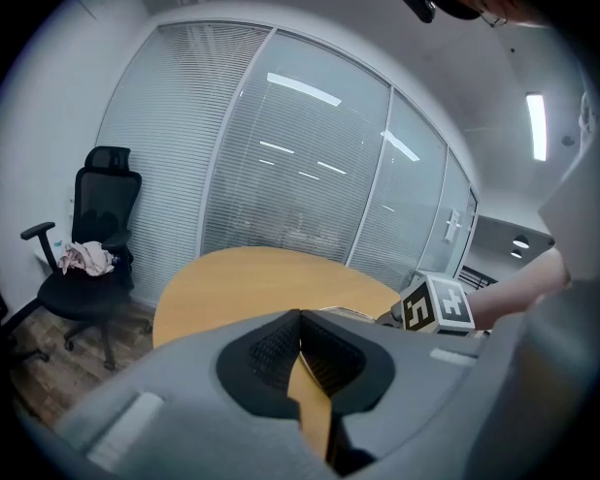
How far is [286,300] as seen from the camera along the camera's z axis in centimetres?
43.8

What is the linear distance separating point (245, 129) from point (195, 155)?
1.124 ft

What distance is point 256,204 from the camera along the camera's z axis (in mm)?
889

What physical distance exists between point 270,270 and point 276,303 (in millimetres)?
221

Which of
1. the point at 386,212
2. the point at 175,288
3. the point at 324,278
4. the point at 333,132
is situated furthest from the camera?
the point at 386,212

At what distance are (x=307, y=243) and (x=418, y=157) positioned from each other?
1420 millimetres

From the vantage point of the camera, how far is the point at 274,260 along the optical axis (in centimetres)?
73.2

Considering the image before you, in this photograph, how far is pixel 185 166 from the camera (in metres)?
0.701

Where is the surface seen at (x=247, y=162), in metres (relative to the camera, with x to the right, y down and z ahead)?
(-0.324, -0.477, 0.805)

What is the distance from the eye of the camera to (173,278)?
0.343m

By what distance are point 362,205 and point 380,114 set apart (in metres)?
0.806

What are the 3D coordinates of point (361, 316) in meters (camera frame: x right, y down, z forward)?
(0.205, 0.256, 0.436)

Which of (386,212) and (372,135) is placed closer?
(372,135)

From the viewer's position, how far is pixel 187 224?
801mm

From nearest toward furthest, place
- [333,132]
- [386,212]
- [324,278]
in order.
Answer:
1. [324,278]
2. [333,132]
3. [386,212]

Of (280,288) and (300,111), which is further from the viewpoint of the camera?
(300,111)

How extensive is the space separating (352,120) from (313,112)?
314 mm

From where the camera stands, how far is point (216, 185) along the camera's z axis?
31.42 inches

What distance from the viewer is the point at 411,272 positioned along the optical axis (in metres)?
1.508

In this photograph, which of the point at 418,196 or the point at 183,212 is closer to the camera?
the point at 183,212

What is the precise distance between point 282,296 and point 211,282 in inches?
8.89

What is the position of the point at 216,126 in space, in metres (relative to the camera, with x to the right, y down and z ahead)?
(-0.502, -0.689, 0.681)

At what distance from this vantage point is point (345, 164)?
3.134ft
